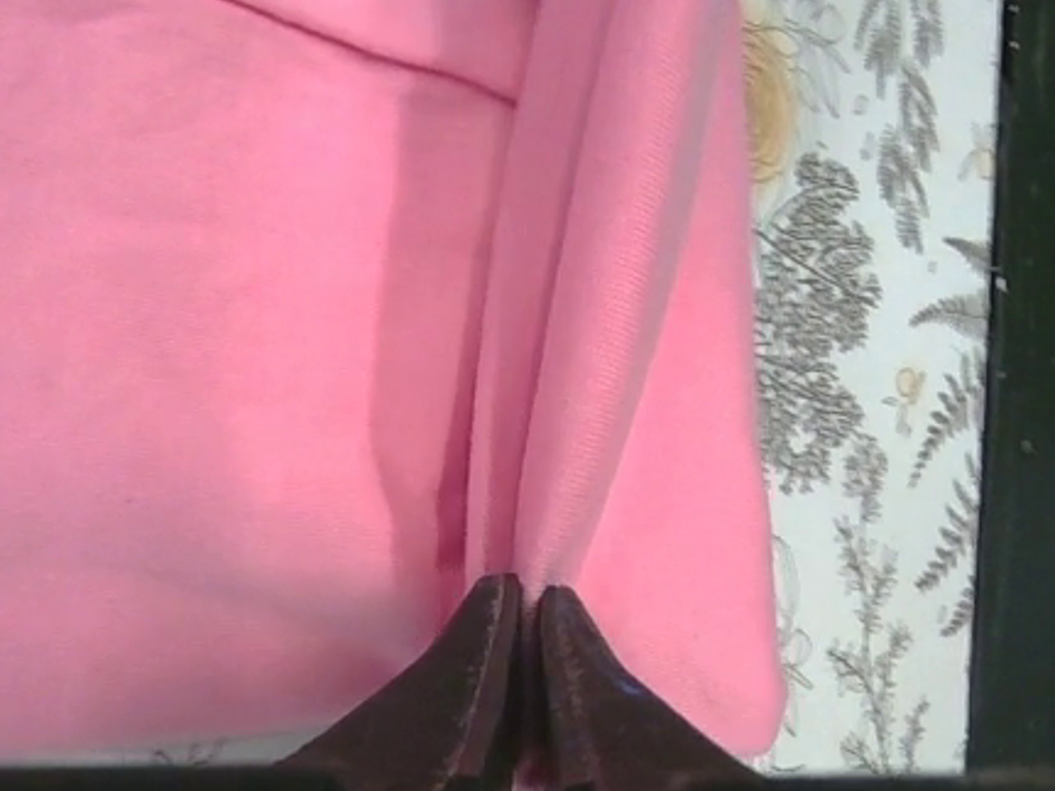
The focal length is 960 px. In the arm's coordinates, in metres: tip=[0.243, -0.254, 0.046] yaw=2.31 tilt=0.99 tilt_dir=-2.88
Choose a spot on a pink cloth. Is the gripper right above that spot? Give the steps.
Pink cloth: at (265, 265)
Spot straight below the gripper: (527, 604)
Offset right in the image ≈ -0.033 m
Offset up in the image ≈ 0.053 m
Image right, in the arm's axes = (cos(yaw), sin(yaw)) = (cos(2.31), sin(2.31)) = (-0.674, 0.739)
Image up, in the arm's axes = (-sin(yaw), cos(yaw)) = (-0.739, -0.674)
Move = offset right × image right + offset up × image up = -0.033 × (-0.674, 0.739) + 0.053 × (-0.739, -0.674) = (-0.017, -0.060) m
New position = tip + move = (0.243, -0.254) + (-0.017, -0.060) = (0.226, -0.314) m
Length of the move = √((-0.017)² + (-0.060)²) = 0.062 m
Lined up (within 0.02 m)? 0.062 ≥ 0.02, so no
